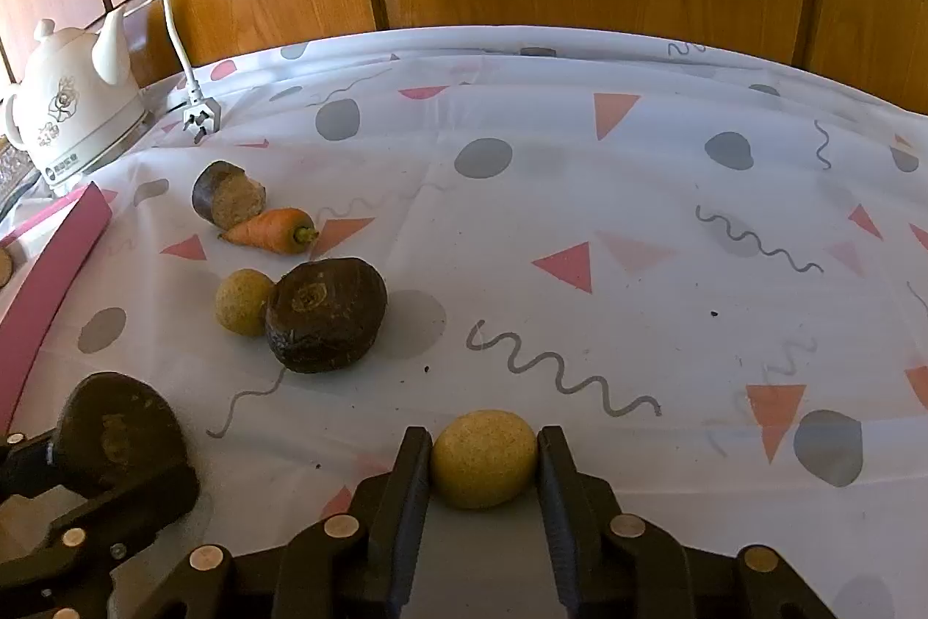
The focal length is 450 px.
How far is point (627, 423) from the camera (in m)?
0.127
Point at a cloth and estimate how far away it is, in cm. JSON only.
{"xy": [713, 247], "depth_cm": 17.5}
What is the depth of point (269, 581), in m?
0.065
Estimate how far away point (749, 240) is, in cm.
17.6
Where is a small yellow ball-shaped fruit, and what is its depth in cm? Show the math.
Pixel: (484, 456)
Edge pixels: (484, 409), (484, 510)
Apparent size = 510 - 409 = 101 px
Physical size ~ 2.6 cm
Distance from the camera = focal length * physical size / apparent size = 450 * 2.6 / 101 = 11.6 cm
